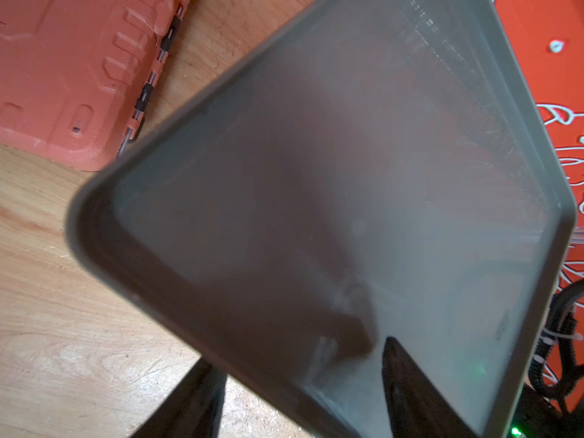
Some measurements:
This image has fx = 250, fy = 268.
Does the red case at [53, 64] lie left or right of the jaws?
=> left
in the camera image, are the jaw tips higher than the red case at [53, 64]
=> no
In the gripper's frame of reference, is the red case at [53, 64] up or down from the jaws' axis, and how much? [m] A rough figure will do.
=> up by 0.10 meters
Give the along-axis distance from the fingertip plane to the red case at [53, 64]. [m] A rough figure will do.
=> about 0.13 meters
